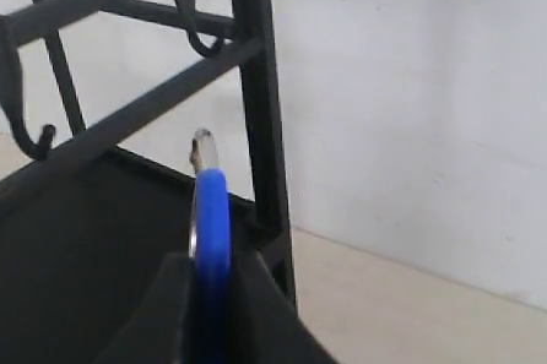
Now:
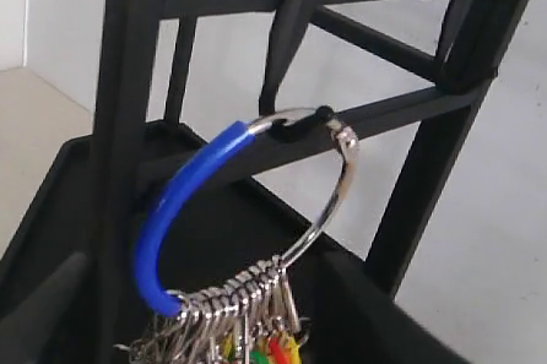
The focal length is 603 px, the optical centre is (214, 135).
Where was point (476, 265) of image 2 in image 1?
[387, 160]
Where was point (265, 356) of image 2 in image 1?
hidden
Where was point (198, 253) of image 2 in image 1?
[115, 243]
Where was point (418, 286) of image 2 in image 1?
[352, 195]
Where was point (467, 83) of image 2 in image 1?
[248, 32]
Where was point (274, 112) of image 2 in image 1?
[22, 136]
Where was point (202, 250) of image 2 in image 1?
[119, 239]
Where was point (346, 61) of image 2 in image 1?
hidden
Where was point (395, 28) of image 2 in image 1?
out of view
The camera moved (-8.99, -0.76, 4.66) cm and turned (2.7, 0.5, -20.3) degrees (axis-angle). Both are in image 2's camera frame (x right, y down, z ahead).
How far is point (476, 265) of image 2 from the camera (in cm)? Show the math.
In image 1: (387, 160)
Lens distortion: small
Without the rotation = (387, 160) rotated by (-2.7, -0.5, 20.3) degrees = (358, 246)
Shift in x = 358 - 476 = -118 px
Pixels from centre = 358 - 214 = 144 px
Depth = (focal length × move right - pixels from centre × move ahead) / shift = (603 × (-8.99) - 144 × 4.66) / (-118) = (-5420.97 - 671.04) / (-118) = -6092.01 / (-118) = 51.6 cm
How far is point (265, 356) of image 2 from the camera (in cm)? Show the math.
In image 1: hidden, so can't triangulate
Depth by eye ≈ 25.8 cm
